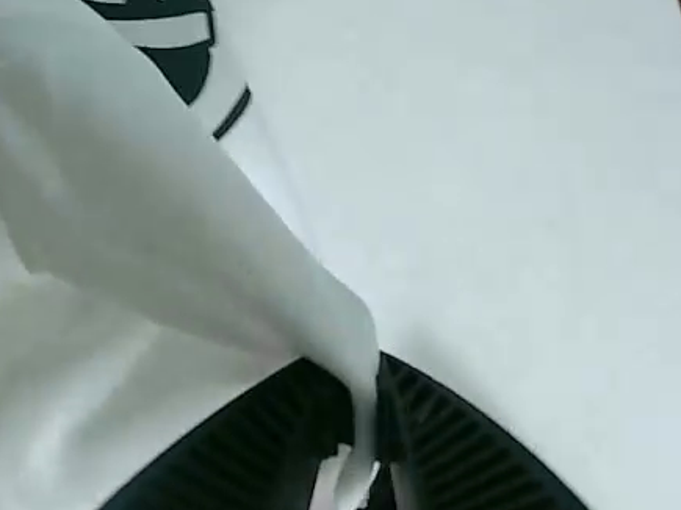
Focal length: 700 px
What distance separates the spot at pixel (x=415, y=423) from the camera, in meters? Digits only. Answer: 0.112
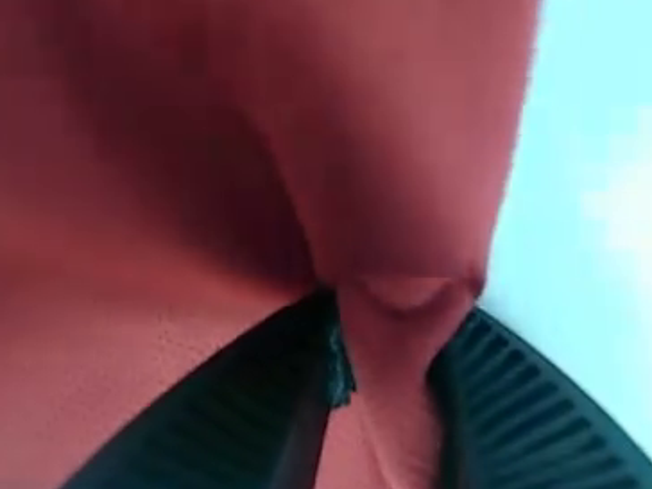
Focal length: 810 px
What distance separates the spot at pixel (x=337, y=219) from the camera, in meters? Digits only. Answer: 0.126
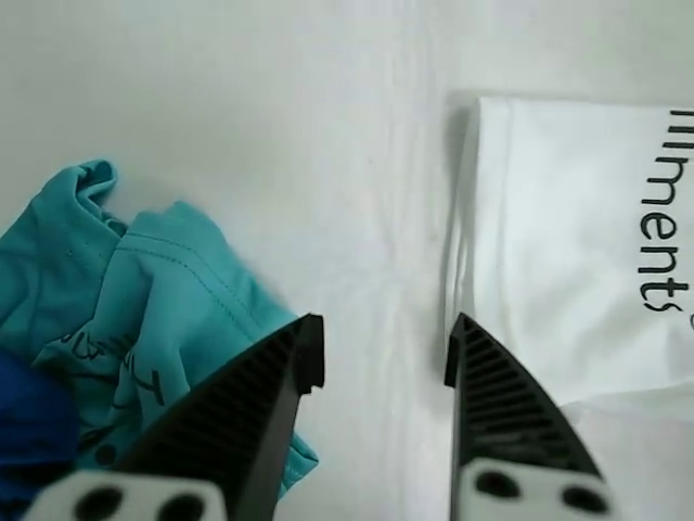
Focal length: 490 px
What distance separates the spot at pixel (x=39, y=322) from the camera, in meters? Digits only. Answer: 0.219
